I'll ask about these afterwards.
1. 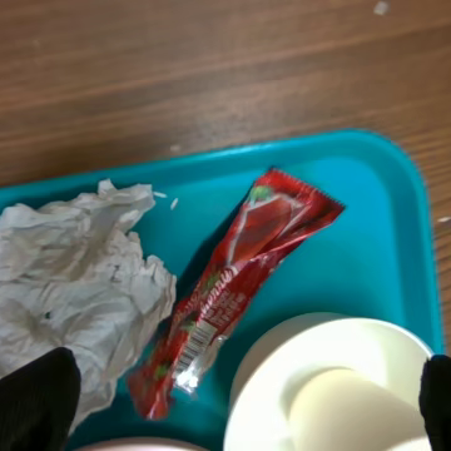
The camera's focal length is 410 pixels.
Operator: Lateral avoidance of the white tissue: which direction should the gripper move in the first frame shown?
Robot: right
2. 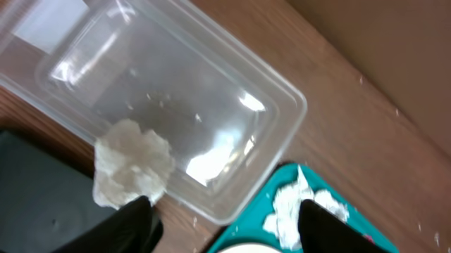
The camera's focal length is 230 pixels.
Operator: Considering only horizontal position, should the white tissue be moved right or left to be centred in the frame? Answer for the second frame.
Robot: right
